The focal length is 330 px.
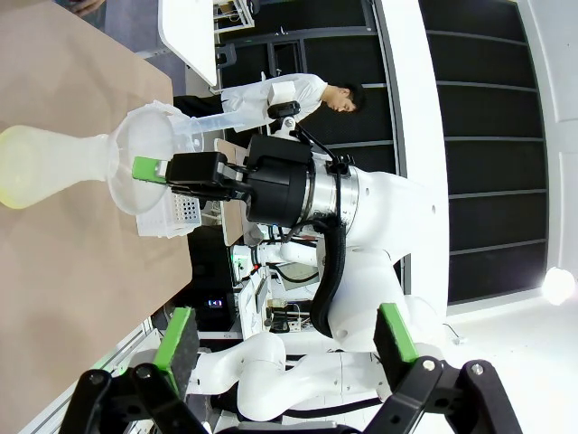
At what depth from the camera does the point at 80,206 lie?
0.45 meters

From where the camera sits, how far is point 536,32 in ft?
11.23

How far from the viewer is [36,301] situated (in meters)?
0.33

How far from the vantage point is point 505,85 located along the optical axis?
4.00 meters

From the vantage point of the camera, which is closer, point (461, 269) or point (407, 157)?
point (407, 157)

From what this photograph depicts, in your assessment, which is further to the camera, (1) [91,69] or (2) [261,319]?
(2) [261,319]

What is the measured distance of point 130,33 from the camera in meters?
2.19

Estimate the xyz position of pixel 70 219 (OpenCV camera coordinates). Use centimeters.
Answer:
(-33.3, -0.5, 42.5)

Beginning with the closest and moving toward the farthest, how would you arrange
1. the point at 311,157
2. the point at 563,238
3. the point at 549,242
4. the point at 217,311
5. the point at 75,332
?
the point at 311,157
the point at 75,332
the point at 217,311
the point at 563,238
the point at 549,242

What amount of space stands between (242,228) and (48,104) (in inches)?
68.41

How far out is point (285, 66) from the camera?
15.860 ft

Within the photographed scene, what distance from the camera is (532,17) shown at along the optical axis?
3.36 m

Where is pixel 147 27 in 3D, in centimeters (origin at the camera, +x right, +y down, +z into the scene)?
(-131.8, -182.9, 248.5)

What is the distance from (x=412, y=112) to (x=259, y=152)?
14.174ft

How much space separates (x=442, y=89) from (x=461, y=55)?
719 millimetres

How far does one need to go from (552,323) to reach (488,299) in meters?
1.24

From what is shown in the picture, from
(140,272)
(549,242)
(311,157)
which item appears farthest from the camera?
(549,242)

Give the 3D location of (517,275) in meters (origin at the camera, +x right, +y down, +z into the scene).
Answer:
(3.779, 0.867, 4.421)

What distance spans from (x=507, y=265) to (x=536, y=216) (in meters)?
0.96

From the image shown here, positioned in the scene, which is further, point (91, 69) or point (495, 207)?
point (495, 207)

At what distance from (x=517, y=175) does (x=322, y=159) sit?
17.345 ft

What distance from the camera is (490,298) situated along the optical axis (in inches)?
176.31

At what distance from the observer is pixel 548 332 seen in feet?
10.55
